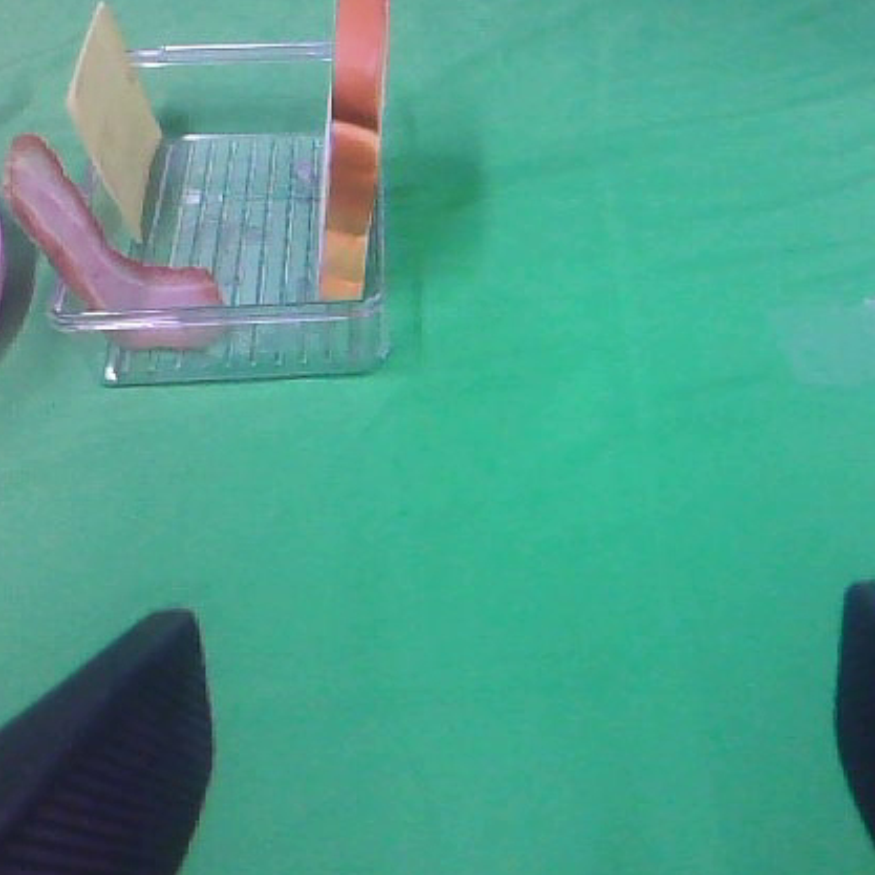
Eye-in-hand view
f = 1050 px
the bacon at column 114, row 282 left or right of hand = left
